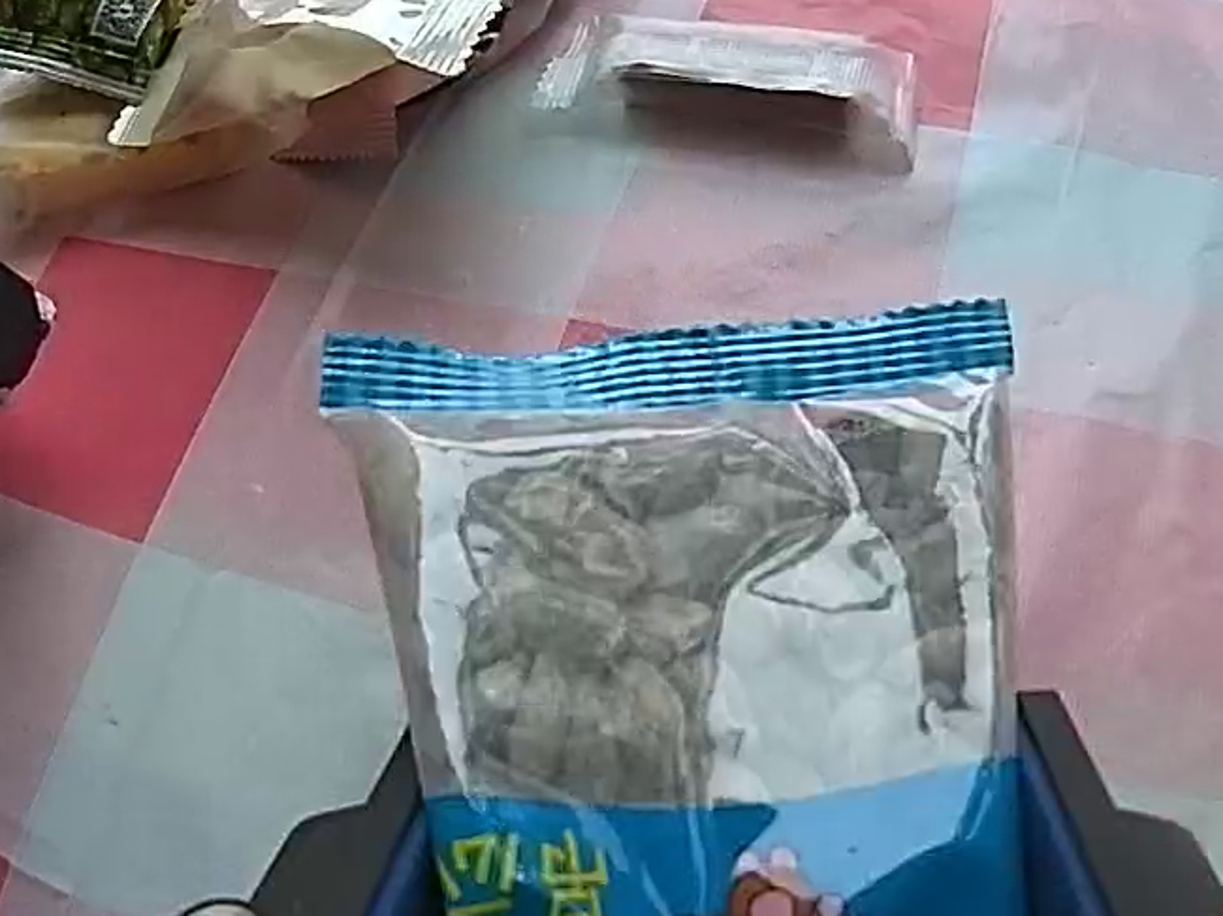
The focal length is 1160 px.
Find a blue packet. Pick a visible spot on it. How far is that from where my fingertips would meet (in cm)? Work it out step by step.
Where the fingertips would meet: at (751, 736), depth ≈ 12.9 cm
Blue packet: at (689, 582), depth ≈ 11.6 cm
Forward = object depth - fingertip depth = 11.6 - 12.9 = -1.3 cm
Right of the fingertips ≈ -0.6 cm
Down from the fingertips ≈ -2.0 cm
Total distance = sqrt(forward^2 + right^2 + down^2) = sqrt((-1.3)^2 + (-0.6)^2 + (-2.0)^2) = 2.5 cm
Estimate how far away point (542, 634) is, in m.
0.111
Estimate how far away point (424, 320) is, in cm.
18.7
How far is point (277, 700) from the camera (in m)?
0.154
